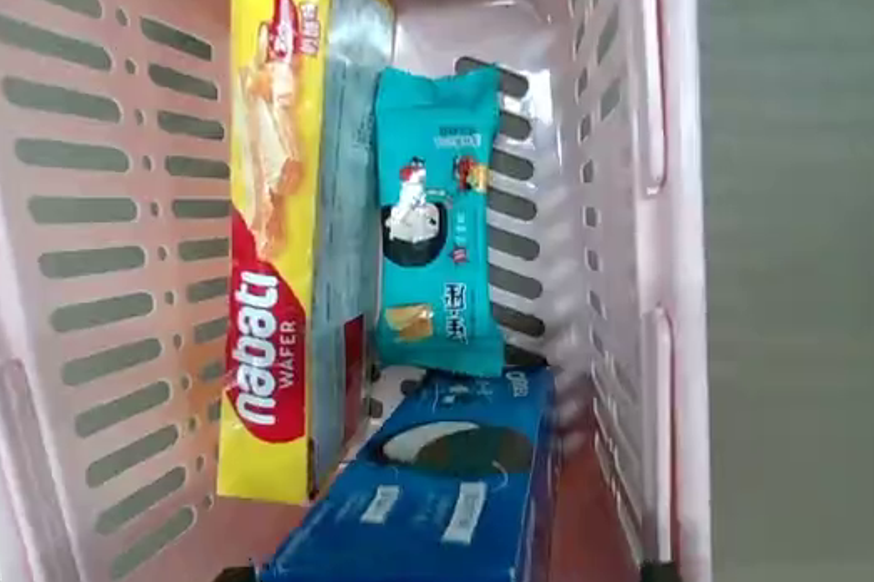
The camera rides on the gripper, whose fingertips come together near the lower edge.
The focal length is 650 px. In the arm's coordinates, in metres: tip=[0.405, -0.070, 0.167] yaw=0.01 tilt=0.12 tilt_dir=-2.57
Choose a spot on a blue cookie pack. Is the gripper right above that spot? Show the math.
Blue cookie pack: at (431, 559)
Spot straight below the gripper: (456, 569)
Gap right in the image ≈ -0.004 m
Gap up in the image ≈ 0.007 m
Image right, in the arm's axes = (cos(yaw), sin(yaw)) = (cos(0.01), sin(0.01)) = (1.000, 0.010)
Image up, in the arm's axes = (-sin(yaw), cos(yaw)) = (-0.010, 1.000)
Move = gap right * image right + gap up * image up = -0.004 * (1.000, 0.010) + 0.007 * (-0.010, 1.000) = (-0.004, 0.007) m
Goal = tip + move = (0.405, -0.070) + (-0.004, 0.007) = (0.401, -0.063) m
Length of the move = sqrt((-0.004)^2 + 0.007^2) = 0.008 m
Lined up (within 0.02 m)? 0.008 < 0.02, so yes
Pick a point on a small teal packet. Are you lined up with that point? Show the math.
Small teal packet: at (437, 223)
Spot straight below the gripper: (456, 569)
Gap right in the image ≈ -0.026 m
Gap up in the image ≈ 0.082 m
Image right, in the arm's axes = (cos(yaw), sin(yaw)) = (cos(0.01), sin(0.01)) = (1.000, 0.010)
Image up, in the arm's axes = (-sin(yaw), cos(yaw)) = (-0.010, 1.000)
Move = gap right * image right + gap up * image up = -0.026 * (1.000, 0.010) + 0.082 * (-0.010, 1.000) = (-0.027, 0.082) m
Goal = tip + move = (0.405, -0.070) + (-0.027, 0.082) = (0.378, 0.012) m
Length of the move = sqrt((-0.027)^2 + 0.082^2) = 0.086 m
Lined up (within 0.02 m)? 0.086 >= 0.02, so no
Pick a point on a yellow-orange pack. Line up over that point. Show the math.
Yellow-orange pack: at (286, 223)
Spot straight below the gripper: (456, 569)
Gap right in the image ≈ -0.065 m
Gap up in the image ≈ 0.083 m
Image right, in the arm's axes = (cos(yaw), sin(yaw)) = (cos(0.01), sin(0.01)) = (1.000, 0.010)
Image up, in the arm's axes = (-sin(yaw), cos(yaw)) = (-0.010, 1.000)
Move = gap right * image right + gap up * image up = -0.065 * (1.000, 0.010) + 0.083 * (-0.010, 1.000) = (-0.066, 0.082) m
Goal = tip + move = (0.405, -0.070) + (-0.066, 0.082) = (0.339, 0.012) m
Length of the move = sqrt((-0.066)^2 + 0.082^2) = 0.105 m
Lined up before the move (within 0.02 m)? 0.105 >= 0.02, so no
